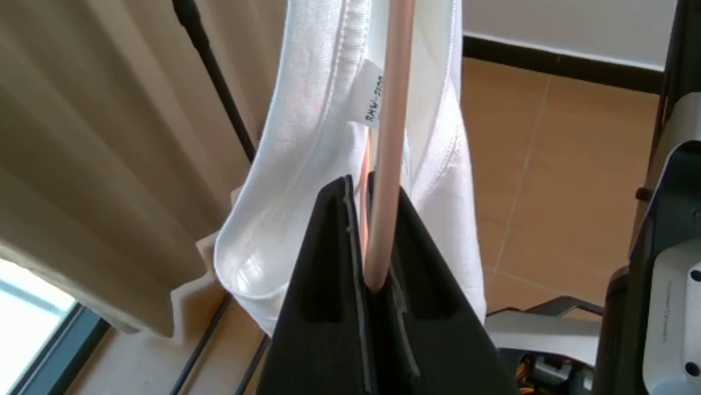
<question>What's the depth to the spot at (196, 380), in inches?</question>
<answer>I'd estimate 45.0 in.</answer>
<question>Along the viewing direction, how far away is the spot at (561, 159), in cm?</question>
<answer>Its depth is about 147.2 cm.</answer>
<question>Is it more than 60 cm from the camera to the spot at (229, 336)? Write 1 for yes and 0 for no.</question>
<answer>1</answer>
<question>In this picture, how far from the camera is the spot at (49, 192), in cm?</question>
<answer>Roughly 77.7 cm from the viewpoint.</answer>
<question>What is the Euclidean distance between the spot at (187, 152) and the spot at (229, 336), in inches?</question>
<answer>approx 21.2 in</answer>
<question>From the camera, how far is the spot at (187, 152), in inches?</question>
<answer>I'd say 40.2 in.</answer>
